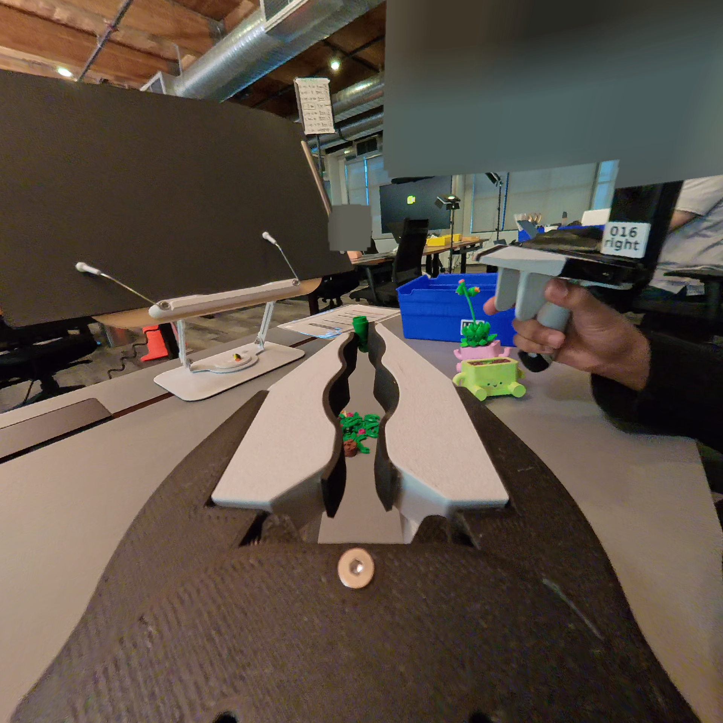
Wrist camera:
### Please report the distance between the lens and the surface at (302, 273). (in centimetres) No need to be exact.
52 centimetres

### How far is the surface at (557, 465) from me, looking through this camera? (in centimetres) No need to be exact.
27 centimetres

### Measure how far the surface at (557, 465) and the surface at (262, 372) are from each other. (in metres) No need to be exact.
0.42 metres

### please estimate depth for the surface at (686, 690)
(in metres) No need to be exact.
0.14 metres

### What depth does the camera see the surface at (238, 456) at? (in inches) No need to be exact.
3 inches

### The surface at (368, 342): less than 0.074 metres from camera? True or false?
false

